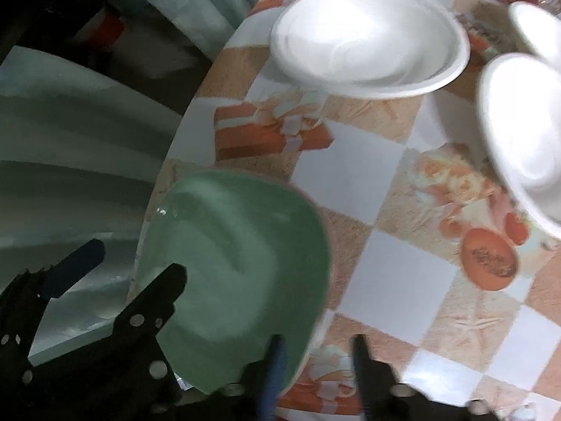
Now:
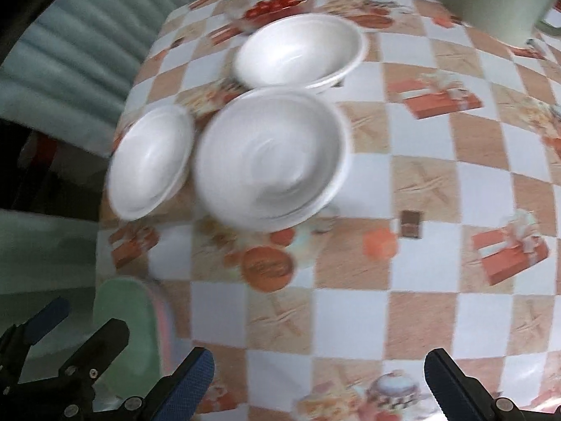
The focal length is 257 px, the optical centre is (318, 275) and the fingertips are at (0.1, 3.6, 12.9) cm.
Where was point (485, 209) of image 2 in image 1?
out of view
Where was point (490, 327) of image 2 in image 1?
out of view
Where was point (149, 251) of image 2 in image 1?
[300, 154]
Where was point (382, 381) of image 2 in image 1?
[518, 410]
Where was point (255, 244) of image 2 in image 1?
[488, 225]
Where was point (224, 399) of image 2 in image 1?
[346, 401]
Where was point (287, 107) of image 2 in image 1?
out of view
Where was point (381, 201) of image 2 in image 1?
out of view
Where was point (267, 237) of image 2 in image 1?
[502, 224]
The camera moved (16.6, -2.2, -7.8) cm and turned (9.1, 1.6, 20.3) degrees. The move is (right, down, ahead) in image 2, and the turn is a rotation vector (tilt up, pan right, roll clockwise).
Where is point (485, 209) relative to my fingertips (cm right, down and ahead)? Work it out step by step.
In image 1: out of view, so can't triangulate
Estimated depth ~ 21.4 cm
Right of the camera ~ 16.9 cm
Down from the camera ~ -6.7 cm
Offset = (right, down, depth) - fingertips = (16.9, -6.7, 21.4) - (0.1, 3.6, 12.9) = (16.8, -10.3, 8.5) cm
Between the fingers? no
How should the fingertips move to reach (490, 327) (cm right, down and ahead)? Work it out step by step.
In image 1: out of view, so can't triangulate
Estimated depth ~ 21.8 cm
Right of the camera ~ 17.7 cm
Down from the camera ~ 5.3 cm
Offset = (right, down, depth) - fingertips = (17.7, 5.3, 21.8) - (0.1, 3.6, 12.9) = (17.6, 1.7, 8.9) cm
Between the fingers? no
